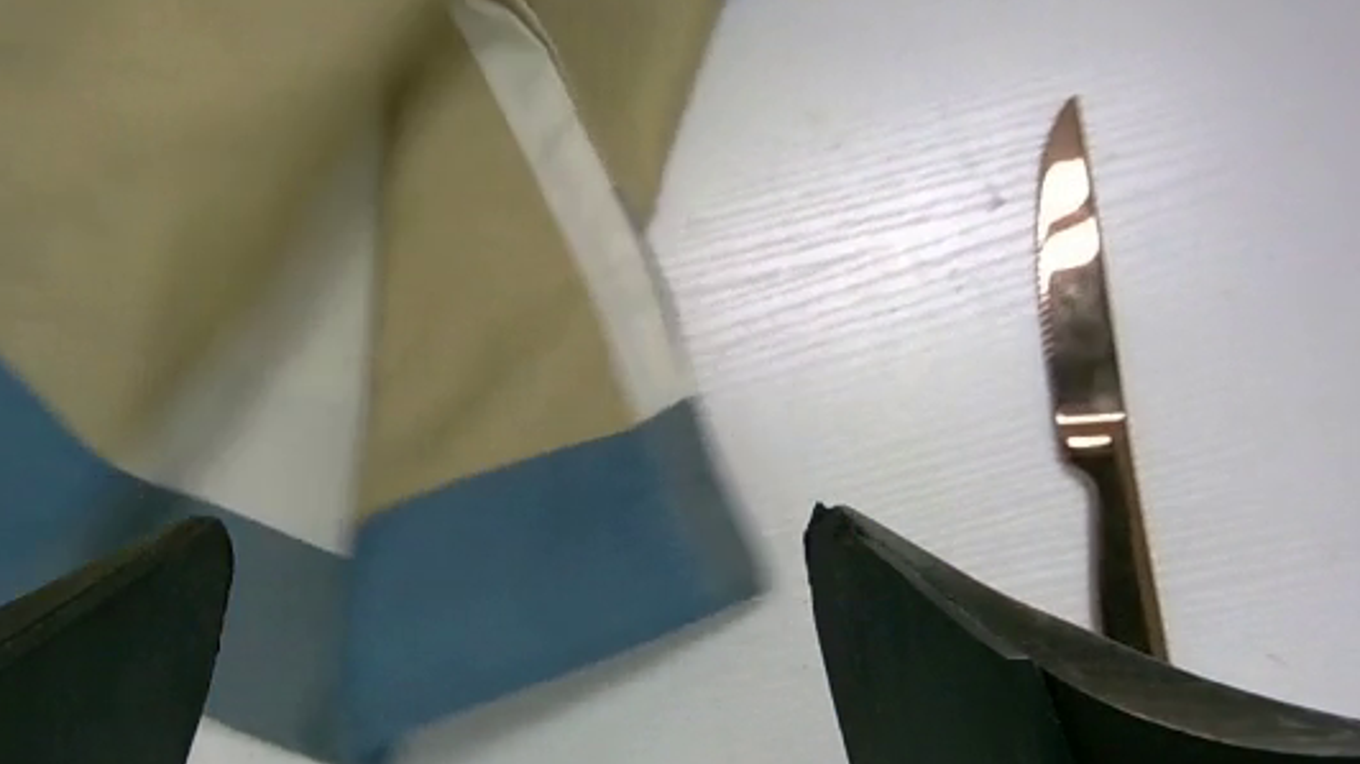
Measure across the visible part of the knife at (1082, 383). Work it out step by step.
Actual size ≈ 2.0 cm
Edges: (1053, 388), (1118, 378)
Apparent size = √((1118 − 1053)² + (388 − 378)²) = 66 px
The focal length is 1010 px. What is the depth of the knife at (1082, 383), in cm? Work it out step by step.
Distance = focal length × actual size ÷ apparent size = 1010 × 2.0 ÷ 66 = 30.6 cm
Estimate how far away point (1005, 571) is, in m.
0.306
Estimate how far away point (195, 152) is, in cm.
30.9
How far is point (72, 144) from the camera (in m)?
0.299
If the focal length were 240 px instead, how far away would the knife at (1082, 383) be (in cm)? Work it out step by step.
Distance = focal length × actual size ÷ apparent size = 240 × 2.0 ÷ 66 = 7.3 cm
